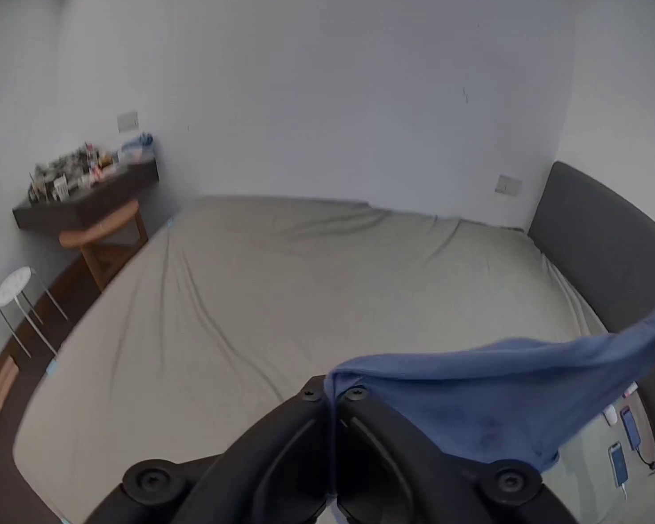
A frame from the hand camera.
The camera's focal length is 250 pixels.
(1) Where along the depth axis is the surface at (526, 119), counting from the camera? Answer in a sentence.
Solution: Judging by eye, the surface at (526, 119) is 92.7 cm from the camera.
(2) Let me know the depth of the surface at (111, 191). Tell me briefly.
Solution: The scene depth at the surface at (111, 191) is 87.3 cm.
(3) Given the surface at (297, 307) and the surface at (342, 53), return the one closer to the camera. Answer in a sentence.
Solution: Between the surface at (297, 307) and the surface at (342, 53), the one closer to the camera is the surface at (297, 307).
(4) Tell me how far it is between the surface at (111, 191) and the surface at (376, 94). Answer in a sentence.
Solution: A straight line from the surface at (111, 191) to the surface at (376, 94) would be 131.4 cm long.
(5) How far is the surface at (126, 250) away from the surface at (526, 119)? Answer in a sentence.
Solution: The surface at (126, 250) and the surface at (526, 119) are 270.0 cm apart.
(6) Distance of the surface at (342, 53) relative to the surface at (179, 182)? Answer in a sentence.
Solution: The real-world distance between the surface at (179, 182) and the surface at (342, 53) is approximately 110.7 cm.
